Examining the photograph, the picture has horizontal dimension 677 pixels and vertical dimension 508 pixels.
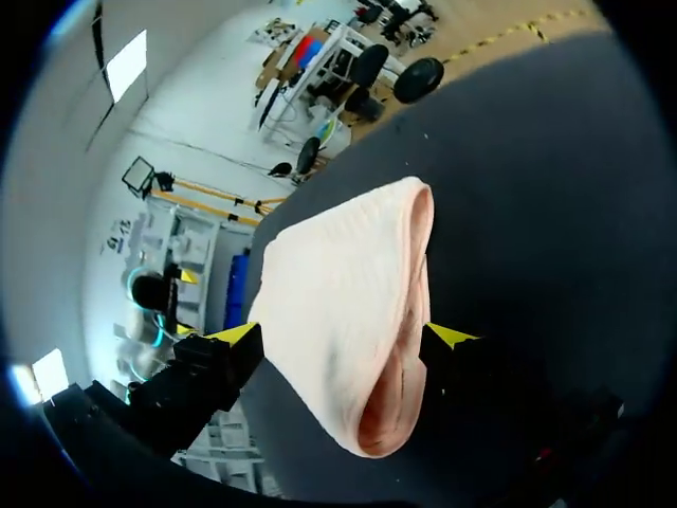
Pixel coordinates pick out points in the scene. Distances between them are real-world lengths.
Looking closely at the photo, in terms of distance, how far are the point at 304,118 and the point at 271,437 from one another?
2.967 metres

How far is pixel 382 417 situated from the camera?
4.78 inches

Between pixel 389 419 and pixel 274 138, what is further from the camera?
pixel 274 138

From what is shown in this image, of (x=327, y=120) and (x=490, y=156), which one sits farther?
(x=327, y=120)

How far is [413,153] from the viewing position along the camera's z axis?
190 millimetres

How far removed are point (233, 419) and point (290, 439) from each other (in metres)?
2.418

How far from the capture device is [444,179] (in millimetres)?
155

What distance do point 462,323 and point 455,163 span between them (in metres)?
0.117

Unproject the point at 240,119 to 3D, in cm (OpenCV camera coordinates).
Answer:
(-126.1, -162.4, 215.9)

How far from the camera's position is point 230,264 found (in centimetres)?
213.5

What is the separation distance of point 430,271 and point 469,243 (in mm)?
36

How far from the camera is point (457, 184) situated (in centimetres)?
14.4

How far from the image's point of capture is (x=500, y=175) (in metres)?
0.114

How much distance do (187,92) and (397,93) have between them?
270.8 centimetres

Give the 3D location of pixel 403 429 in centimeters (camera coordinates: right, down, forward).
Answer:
(4.1, 12.1, 11.3)

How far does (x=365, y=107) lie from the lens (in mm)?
1491

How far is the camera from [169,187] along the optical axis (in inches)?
65.66

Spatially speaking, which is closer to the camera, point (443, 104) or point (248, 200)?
point (443, 104)

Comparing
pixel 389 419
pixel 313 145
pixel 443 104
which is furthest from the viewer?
pixel 313 145

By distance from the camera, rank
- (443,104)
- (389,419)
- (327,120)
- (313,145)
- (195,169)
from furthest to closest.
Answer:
(327,120) > (195,169) > (313,145) > (443,104) > (389,419)

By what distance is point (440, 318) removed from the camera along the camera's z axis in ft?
0.445

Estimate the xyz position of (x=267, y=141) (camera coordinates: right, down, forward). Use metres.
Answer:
(-0.924, -1.333, 2.338)

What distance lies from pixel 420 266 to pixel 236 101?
3.112 meters
